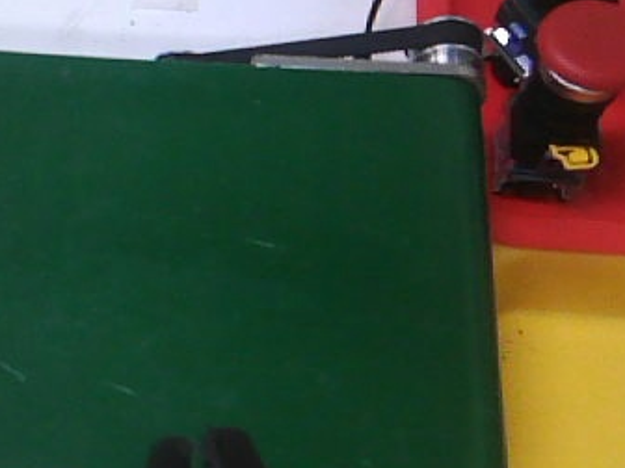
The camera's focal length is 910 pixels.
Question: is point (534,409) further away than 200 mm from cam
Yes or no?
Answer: yes

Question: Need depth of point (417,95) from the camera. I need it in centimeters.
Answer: Around 31.2 cm.

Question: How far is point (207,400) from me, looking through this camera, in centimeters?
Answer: 25.4 cm from the camera.

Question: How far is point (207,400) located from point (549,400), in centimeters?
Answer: They're about 14.0 cm apart.

